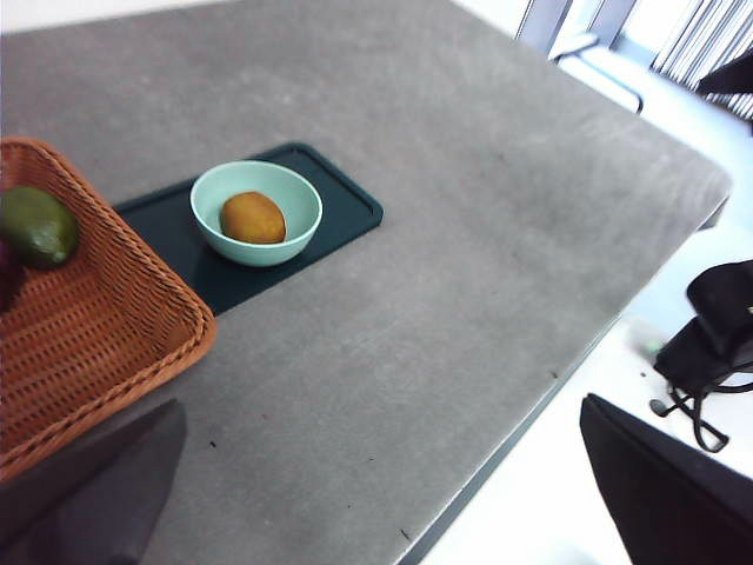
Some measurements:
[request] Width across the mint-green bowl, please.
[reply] 12 cm
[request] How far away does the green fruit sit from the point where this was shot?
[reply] 42 cm
